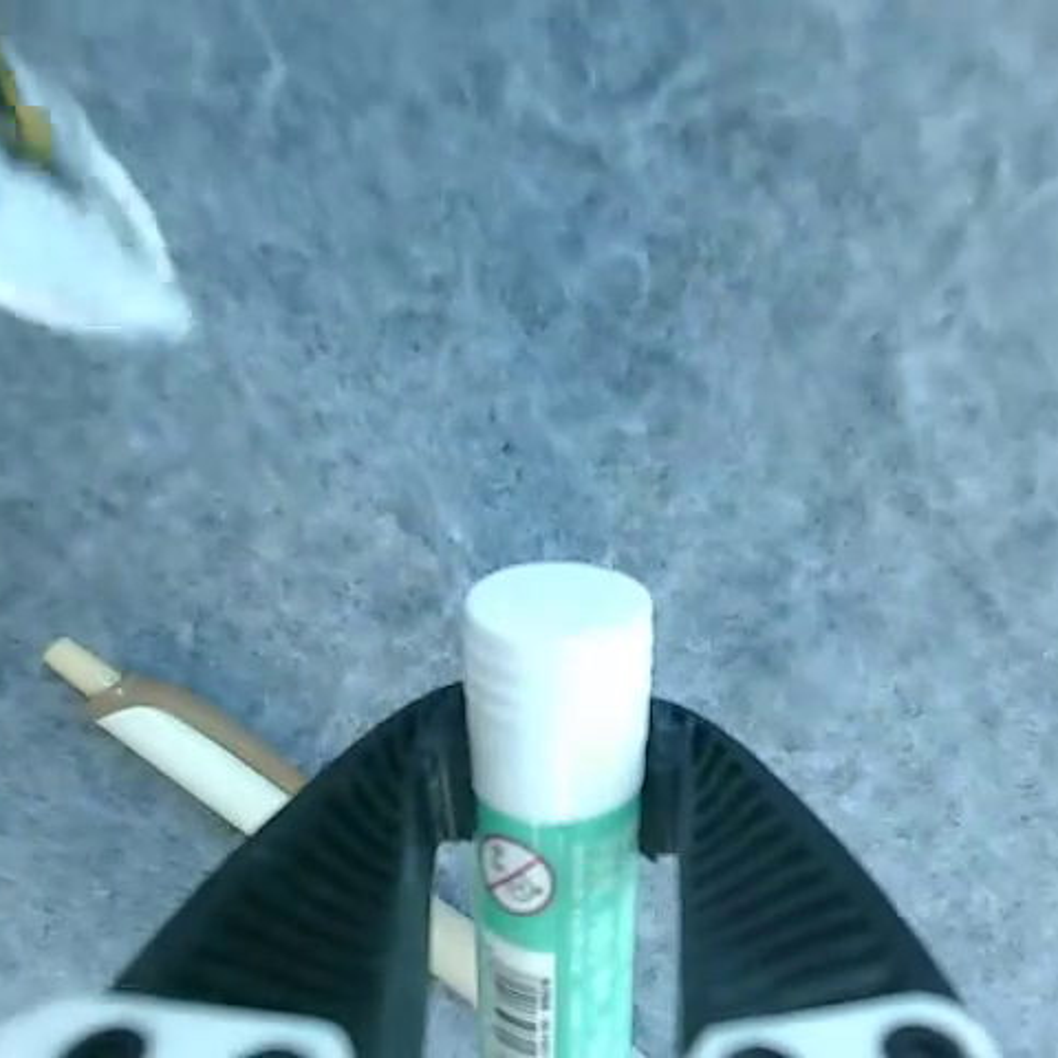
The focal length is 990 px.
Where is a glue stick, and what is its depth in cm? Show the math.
Location: (558, 642)
Endpoints: (479, 810), (638, 810)
Size in pixels = 638 - 479 = 159 px
Physical size ≈ 1.9 cm
Depth = focal length * physical size / size in pixels = 990 * 1.9 / 159 = 11.8 cm
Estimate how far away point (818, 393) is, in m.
0.165
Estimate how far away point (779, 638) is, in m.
0.176
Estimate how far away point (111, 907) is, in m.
0.185
